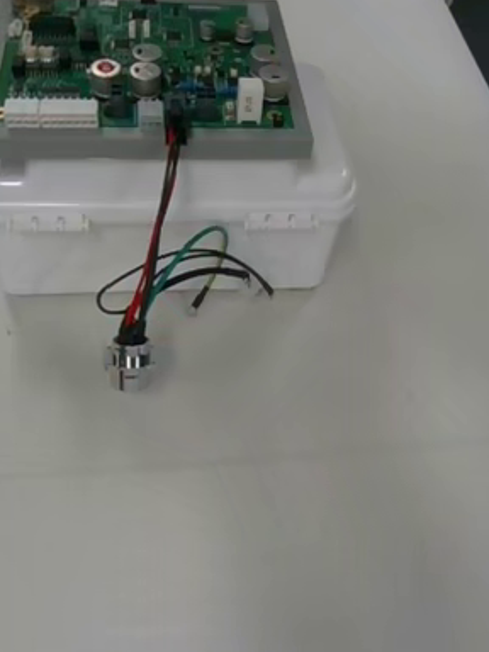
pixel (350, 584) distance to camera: 387 mm
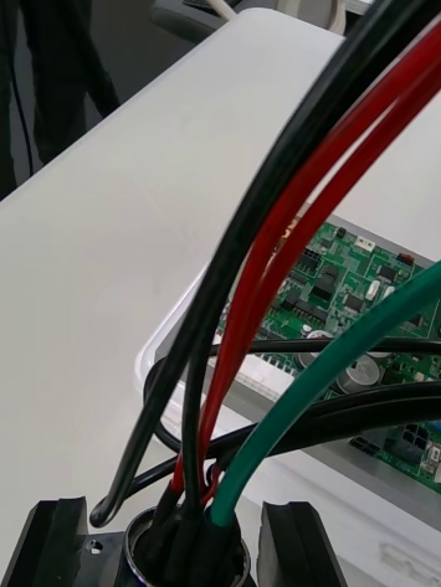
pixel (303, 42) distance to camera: 830 mm
